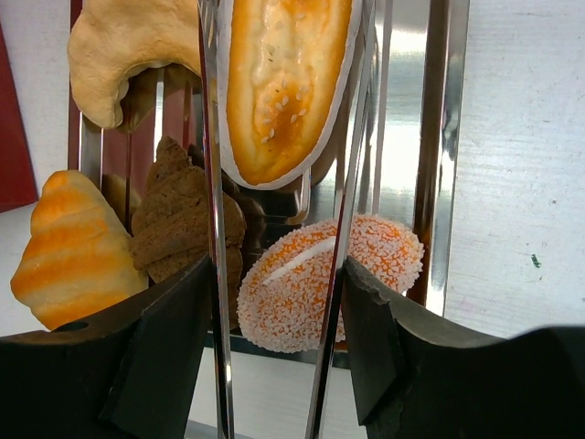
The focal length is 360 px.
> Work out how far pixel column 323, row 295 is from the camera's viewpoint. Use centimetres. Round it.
around 18 cm
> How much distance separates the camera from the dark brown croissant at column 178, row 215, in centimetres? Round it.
around 20 cm
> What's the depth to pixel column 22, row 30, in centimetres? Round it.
around 27 cm
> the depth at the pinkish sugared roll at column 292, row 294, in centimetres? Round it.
around 18 cm
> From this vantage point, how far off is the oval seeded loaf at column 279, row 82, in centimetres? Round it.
around 17 cm
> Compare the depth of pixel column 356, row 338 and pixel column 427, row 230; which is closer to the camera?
pixel column 356, row 338
